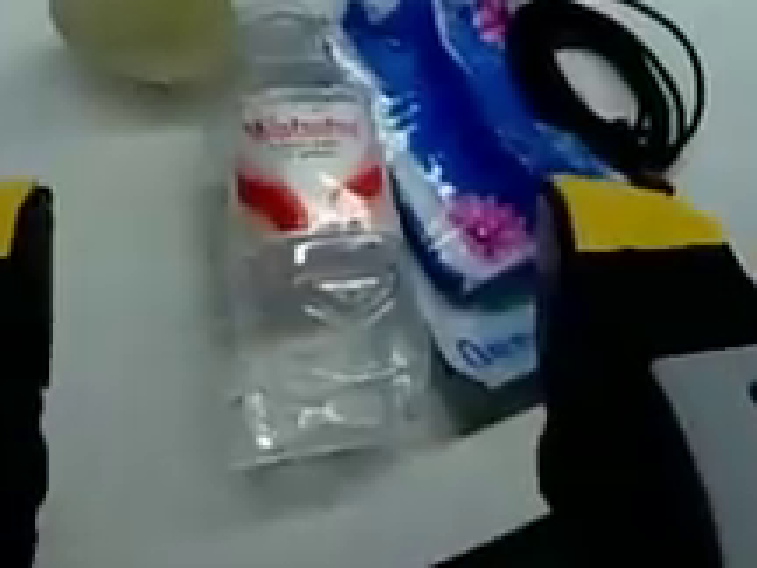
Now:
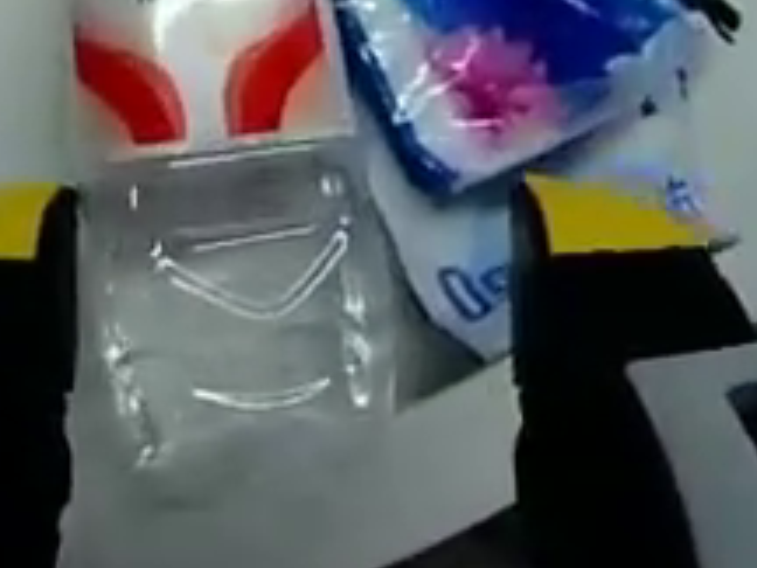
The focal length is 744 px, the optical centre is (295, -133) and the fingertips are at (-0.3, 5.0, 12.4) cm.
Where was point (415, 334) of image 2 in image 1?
[442, 399]
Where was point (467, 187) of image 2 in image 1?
[474, 288]
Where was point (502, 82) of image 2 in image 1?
[495, 227]
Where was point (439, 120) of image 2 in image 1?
[454, 248]
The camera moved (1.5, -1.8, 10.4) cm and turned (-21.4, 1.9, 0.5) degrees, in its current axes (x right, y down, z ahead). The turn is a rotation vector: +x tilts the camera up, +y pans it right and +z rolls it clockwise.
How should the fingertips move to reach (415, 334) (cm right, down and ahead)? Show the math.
Match in image 1: (442, 399)
Lens distortion: too large to triangulate
Depth ~ 15.2 cm
Right of the camera ~ 2.9 cm
Down from the camera ~ 11.3 cm
From the fingertips = (right, down, depth) - fingertips = (2.9, 11.3, 15.2) - (-0.3, 5.0, 12.4) = (3.2, 6.3, 2.8) cm
Would closing now pinch that exact spot? no
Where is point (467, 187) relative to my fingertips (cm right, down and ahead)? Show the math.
Match in image 1: (474, 288)
Lens distortion: too large to triangulate
Depth ~ 15.2 cm
Right of the camera ~ 3.9 cm
Down from the camera ~ 7.2 cm
From the fingertips = (right, down, depth) - fingertips = (3.9, 7.2, 15.2) - (-0.3, 5.0, 12.4) = (4.2, 2.2, 2.8) cm
Would closing now pinch that exact spot? no
